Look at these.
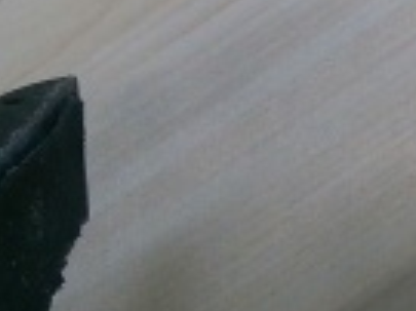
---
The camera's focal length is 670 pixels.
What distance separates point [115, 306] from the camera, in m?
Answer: 0.127 meters
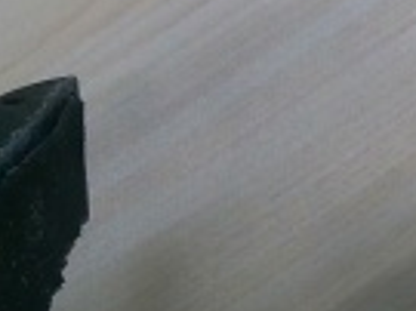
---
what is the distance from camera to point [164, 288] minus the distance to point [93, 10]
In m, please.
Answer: -0.022 meters
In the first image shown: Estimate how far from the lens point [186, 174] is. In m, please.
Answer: 0.134 meters
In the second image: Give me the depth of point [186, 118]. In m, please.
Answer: 0.137 meters
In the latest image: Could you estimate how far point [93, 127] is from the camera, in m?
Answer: 0.138 meters
